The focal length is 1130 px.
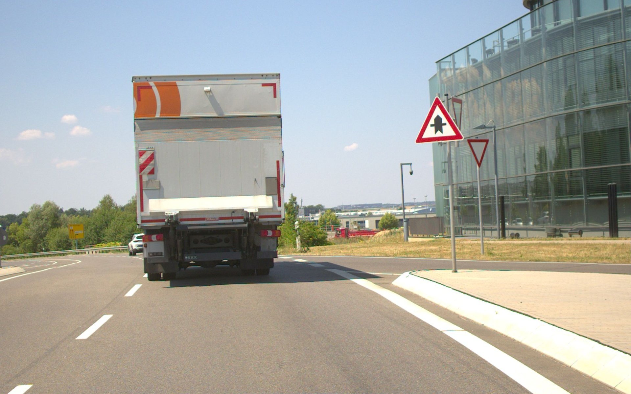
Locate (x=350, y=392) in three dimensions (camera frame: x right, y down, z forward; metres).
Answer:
(0.28, 1.48, 8.38)

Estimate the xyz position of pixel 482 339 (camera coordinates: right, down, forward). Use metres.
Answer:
(1.69, 1.44, 11.18)

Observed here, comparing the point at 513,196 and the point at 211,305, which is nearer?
the point at 211,305

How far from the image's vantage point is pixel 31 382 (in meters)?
9.28

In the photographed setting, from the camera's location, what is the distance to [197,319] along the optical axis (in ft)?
46.1

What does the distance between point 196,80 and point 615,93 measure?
26063mm

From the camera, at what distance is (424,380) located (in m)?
8.90

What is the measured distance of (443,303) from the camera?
14.9 meters

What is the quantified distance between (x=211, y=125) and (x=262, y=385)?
34.6ft

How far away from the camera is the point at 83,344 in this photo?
1176cm

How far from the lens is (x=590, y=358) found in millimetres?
9095

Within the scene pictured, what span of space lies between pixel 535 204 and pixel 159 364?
4092 cm

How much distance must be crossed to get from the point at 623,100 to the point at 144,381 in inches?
1358

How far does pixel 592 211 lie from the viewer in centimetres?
4363

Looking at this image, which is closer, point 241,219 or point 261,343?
point 261,343

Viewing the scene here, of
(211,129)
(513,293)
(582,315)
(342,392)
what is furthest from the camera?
(211,129)

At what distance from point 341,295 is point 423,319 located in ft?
11.8

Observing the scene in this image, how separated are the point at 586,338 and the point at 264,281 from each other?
11.0m

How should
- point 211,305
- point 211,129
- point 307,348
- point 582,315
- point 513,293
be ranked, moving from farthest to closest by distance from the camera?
point 211,129 → point 211,305 → point 513,293 → point 582,315 → point 307,348

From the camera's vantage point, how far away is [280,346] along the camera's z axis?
433 inches

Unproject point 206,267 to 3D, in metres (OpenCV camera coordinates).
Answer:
(-2.06, 1.44, 21.83)

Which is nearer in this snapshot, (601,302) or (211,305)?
(601,302)

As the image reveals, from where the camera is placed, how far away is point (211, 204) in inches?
740
